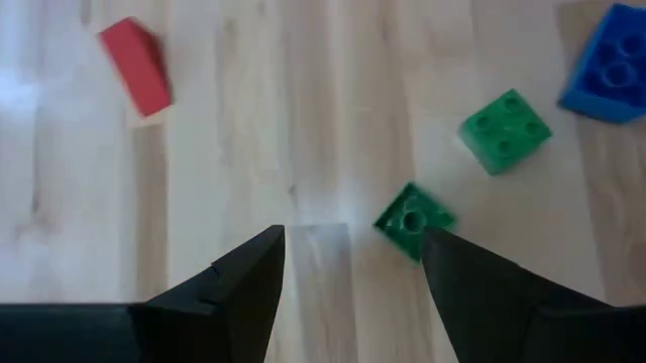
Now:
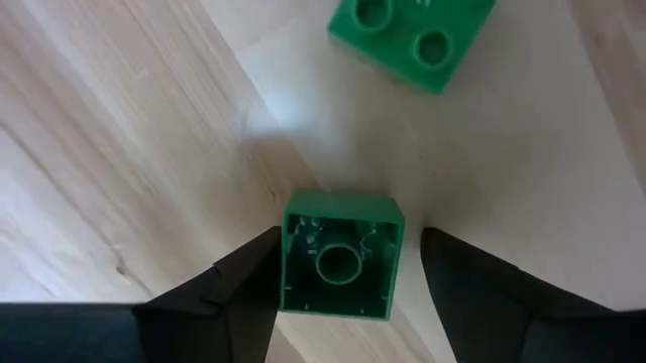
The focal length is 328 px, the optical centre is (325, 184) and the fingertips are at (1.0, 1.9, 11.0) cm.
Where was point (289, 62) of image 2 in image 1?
[434, 131]
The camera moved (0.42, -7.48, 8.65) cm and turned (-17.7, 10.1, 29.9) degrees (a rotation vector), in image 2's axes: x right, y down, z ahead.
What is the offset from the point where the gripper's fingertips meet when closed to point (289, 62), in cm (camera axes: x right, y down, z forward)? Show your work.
Match in image 1: (434, 131)
Lens distortion: small
Corrected for the turn = (434, 131) rotated by (17.7, -10.1, -29.9) degrees = (313, -13)
Parallax in y = -13 − 62 = -75 px
Pixels from centre = -13 − 184 = -197 px
Depth = (focal length × move down − pixels from centre × move ahead) ÷ parallax = (328 × (-7.48) − (-197) × 8.65) ÷ (-75) = (-2453.44 − (-1704.05)) ÷ (-75) = -749.39 ÷ (-75) = 10.0 cm
Right of the camera = (x − centre x) × depth ÷ focal length = (289 − 325) × 10.0 ÷ 328 = -1.1 cm
Down from the camera = (y − centre y) × depth ÷ focal length = (62 − 184) × 10.0 ÷ 328 = -3.7 cm
From the fingertips = (right, down, depth) − fingertips = (-1.1, -3.7, 10.0) − (1.0, 1.9, 11.0) = (-2.1, -5.6, -1.0) cm
Between the fingers? no
